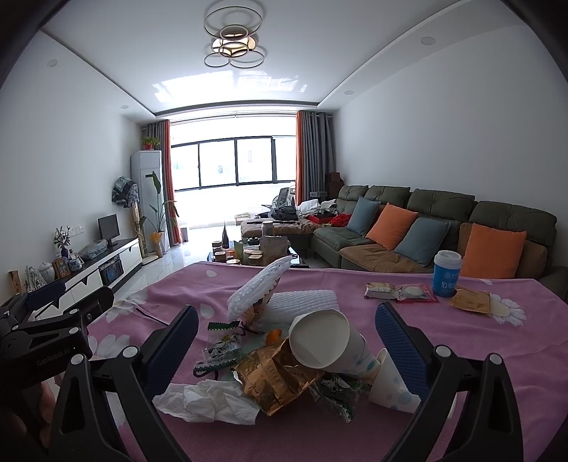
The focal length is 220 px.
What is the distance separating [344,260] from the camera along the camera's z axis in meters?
1.666

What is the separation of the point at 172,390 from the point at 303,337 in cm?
13.1

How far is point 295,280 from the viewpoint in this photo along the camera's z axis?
408 millimetres

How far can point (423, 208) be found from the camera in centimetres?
146.2

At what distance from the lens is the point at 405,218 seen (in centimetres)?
151.9

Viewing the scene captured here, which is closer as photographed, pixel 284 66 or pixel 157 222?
pixel 284 66

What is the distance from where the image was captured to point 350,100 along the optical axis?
265.9cm

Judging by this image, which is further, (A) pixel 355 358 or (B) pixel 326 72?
(B) pixel 326 72

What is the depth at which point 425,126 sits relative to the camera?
1436 mm

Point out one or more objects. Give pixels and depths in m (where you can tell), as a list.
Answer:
- desk (461, 341): 0.196 m
- bright window (231, 160)
- green sofa (443, 210): 1.254 m
- crumpled white tissue (209, 397): 0.138 m

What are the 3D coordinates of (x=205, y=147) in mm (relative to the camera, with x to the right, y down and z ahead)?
(-1787, -2176, 4252)

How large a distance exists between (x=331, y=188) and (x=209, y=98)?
2346 mm

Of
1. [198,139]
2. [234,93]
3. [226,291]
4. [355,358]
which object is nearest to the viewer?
[355,358]

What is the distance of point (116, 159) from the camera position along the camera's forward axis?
2.163m

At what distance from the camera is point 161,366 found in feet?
0.211

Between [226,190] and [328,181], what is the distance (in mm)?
2359

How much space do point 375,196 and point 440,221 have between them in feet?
3.320

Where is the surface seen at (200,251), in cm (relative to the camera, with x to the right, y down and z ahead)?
(-126.1, 8.4, 304.4)
